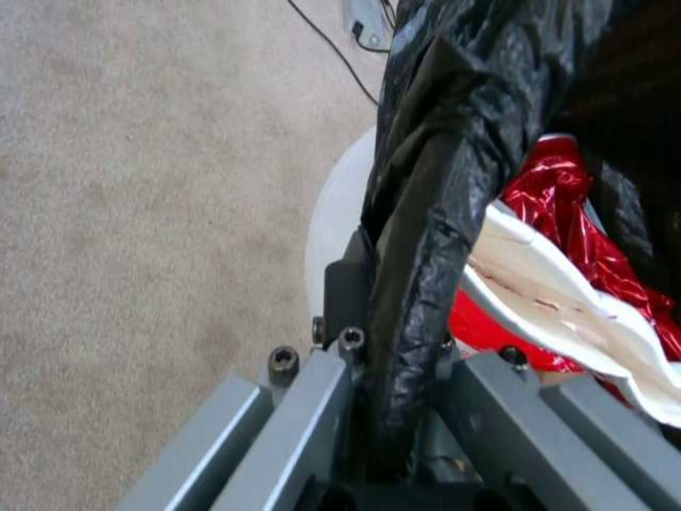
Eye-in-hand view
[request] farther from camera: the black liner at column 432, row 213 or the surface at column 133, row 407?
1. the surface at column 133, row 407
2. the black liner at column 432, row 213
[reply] 1
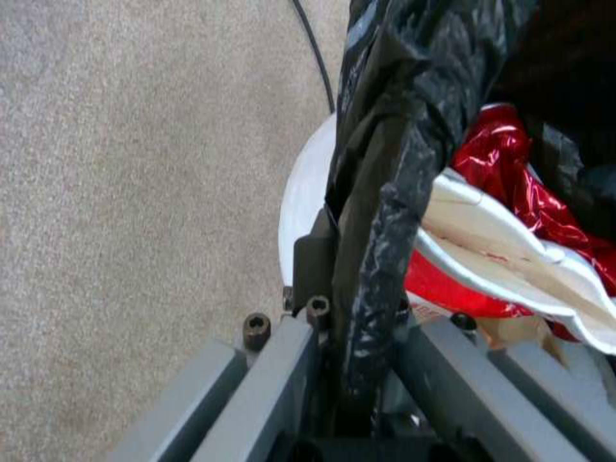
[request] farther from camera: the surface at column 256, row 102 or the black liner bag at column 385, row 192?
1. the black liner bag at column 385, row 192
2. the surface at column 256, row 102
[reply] 2
